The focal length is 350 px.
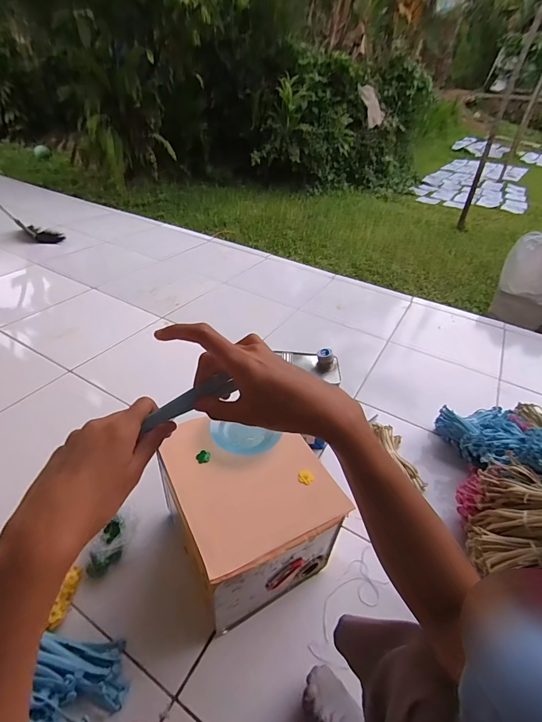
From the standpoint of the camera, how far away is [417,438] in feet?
3.340

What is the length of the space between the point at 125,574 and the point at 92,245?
1.750m

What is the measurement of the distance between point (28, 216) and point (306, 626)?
223.1 centimetres

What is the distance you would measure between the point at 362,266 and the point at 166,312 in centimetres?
146.5

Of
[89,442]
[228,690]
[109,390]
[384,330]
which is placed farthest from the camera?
[384,330]

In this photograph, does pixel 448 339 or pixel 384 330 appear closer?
pixel 448 339

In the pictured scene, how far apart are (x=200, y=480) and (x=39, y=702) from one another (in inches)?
13.81

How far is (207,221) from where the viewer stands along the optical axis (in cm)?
270.5

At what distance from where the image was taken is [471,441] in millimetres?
834

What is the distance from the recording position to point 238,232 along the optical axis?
101.38 inches

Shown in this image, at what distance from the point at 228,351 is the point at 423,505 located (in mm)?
206

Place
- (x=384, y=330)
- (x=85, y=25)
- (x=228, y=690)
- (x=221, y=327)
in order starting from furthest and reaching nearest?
(x=85, y=25)
(x=384, y=330)
(x=221, y=327)
(x=228, y=690)

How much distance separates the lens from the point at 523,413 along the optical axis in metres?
0.995

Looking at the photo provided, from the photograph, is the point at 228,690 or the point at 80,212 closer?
the point at 228,690

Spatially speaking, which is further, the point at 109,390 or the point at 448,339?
the point at 448,339

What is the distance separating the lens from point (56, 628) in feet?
1.904

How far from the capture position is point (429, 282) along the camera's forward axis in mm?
2263

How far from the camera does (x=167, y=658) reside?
0.578m

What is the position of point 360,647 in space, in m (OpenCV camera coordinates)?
(0.117, 0.376, 0.464)

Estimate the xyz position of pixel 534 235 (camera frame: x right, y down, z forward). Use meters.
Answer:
(1.195, -0.569, 1.605)

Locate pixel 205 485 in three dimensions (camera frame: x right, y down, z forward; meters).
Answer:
(-0.106, 0.202, 0.576)

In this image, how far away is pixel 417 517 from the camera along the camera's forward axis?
280mm

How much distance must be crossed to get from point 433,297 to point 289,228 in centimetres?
119.0
